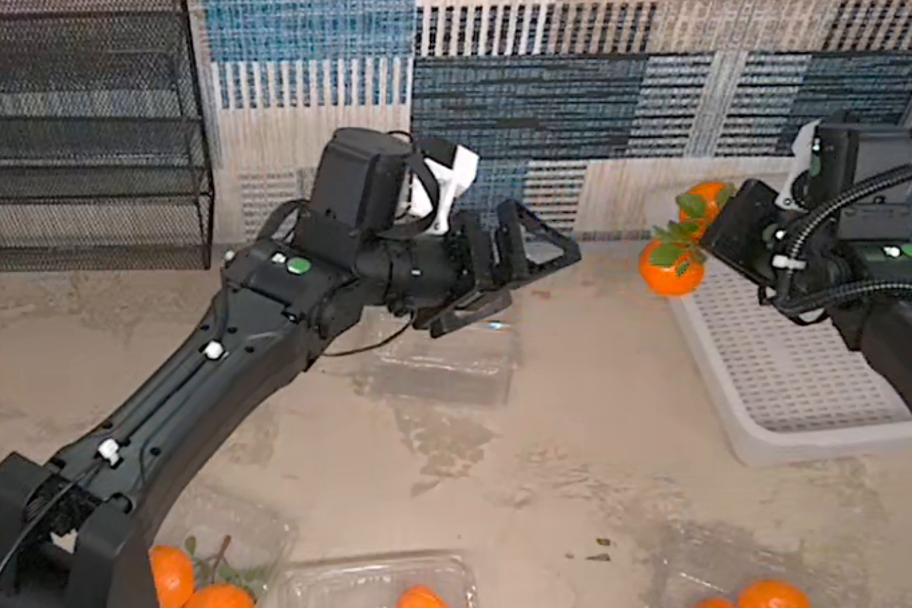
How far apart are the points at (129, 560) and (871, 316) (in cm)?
47.8
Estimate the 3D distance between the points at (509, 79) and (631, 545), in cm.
50.6
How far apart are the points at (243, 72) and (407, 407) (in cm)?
39.8
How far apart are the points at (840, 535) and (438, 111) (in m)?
0.601
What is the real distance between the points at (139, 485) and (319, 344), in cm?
17.6
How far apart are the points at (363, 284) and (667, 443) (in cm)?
48.8
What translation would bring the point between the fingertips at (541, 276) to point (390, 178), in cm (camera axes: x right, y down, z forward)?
-13.0, -5.8, -13.1
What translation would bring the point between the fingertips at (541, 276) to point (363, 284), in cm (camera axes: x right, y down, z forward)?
-14.9, 1.6, -13.6
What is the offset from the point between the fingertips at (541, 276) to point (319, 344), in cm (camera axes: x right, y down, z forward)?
-17.9, 5.7, -15.3
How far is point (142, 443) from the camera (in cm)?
57.2
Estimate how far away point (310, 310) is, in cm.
65.1
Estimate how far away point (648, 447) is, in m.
1.046
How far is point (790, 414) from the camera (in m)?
1.070
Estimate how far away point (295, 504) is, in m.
1.021
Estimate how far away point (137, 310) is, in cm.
118.7
